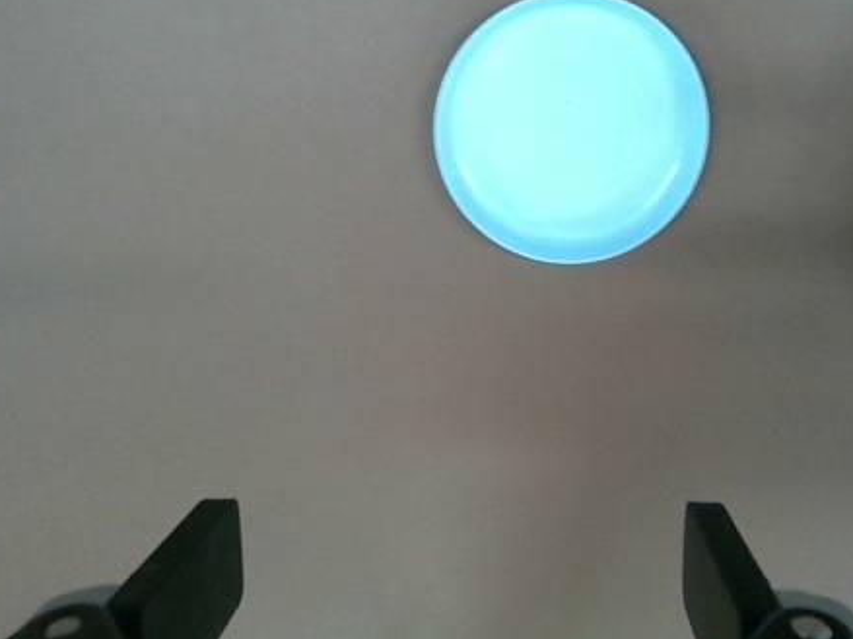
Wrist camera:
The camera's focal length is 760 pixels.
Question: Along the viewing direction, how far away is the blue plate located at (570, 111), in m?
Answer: approximately 0.524 metres

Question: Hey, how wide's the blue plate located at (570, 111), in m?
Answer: approximately 0.186 metres

